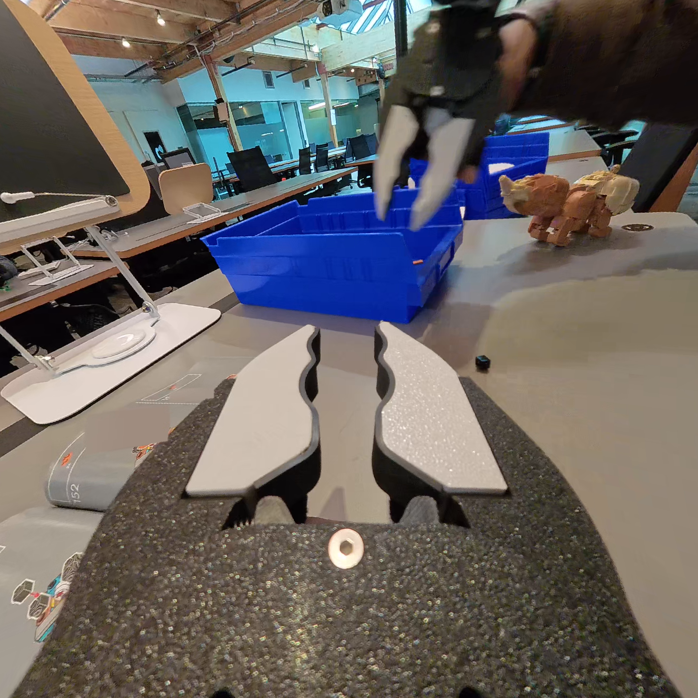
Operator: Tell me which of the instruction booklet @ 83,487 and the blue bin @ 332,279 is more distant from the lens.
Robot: The blue bin
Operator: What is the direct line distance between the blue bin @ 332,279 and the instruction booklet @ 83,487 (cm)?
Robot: About 26.8 centimeters
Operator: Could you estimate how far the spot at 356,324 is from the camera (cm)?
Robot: About 34.4 centimeters
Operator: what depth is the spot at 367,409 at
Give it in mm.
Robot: About 236 millimeters
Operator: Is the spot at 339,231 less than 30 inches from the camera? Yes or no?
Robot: Yes
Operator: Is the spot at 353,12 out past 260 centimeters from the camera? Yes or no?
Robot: Yes
